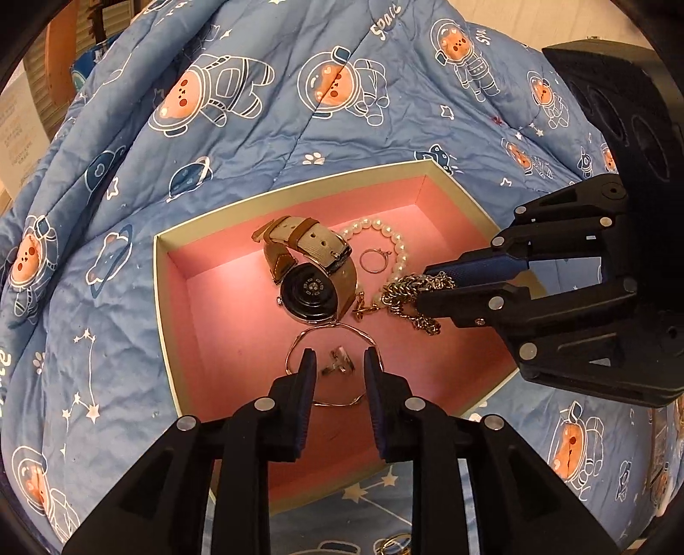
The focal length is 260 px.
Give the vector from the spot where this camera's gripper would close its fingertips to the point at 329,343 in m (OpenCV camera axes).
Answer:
(-0.007, -0.002, 0.018)

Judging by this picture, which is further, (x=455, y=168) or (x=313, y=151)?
(x=455, y=168)

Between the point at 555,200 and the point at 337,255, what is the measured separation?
12.7 cm

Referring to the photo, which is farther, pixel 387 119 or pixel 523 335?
pixel 387 119

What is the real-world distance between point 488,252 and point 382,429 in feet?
0.324

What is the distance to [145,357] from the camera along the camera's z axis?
0.127 meters

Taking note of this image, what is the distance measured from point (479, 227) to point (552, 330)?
10.3 cm

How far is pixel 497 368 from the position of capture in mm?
139

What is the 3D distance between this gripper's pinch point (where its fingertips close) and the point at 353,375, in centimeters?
2.0

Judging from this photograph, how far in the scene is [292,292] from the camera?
0.154 m

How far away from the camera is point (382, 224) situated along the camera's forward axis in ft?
0.620

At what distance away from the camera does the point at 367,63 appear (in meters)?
0.196

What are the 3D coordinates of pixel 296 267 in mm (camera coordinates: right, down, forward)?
(-28, -12, 162)

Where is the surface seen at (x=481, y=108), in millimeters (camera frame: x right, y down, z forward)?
(203, -260, 275)

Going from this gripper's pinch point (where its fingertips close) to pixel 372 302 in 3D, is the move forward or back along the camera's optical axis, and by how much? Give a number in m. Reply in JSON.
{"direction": "forward", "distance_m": 0.032}

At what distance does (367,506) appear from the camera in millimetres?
103

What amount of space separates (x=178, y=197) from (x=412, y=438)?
9.51 inches

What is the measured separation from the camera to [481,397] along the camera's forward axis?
9.6 cm

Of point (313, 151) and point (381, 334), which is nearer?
point (381, 334)

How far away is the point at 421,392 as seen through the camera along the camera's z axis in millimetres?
139

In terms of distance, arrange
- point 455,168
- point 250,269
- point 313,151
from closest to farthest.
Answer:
point 250,269
point 313,151
point 455,168

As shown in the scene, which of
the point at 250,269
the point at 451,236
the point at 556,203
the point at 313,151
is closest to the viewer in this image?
the point at 556,203

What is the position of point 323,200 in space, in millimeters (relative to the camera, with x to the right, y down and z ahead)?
(-11, -57, 164)

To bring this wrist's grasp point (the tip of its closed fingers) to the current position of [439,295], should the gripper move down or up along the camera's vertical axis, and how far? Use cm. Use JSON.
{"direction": "up", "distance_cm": 3.1}

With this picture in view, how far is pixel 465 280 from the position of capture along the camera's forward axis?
13.0 cm

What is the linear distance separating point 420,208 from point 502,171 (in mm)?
170

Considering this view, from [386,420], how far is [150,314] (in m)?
0.159
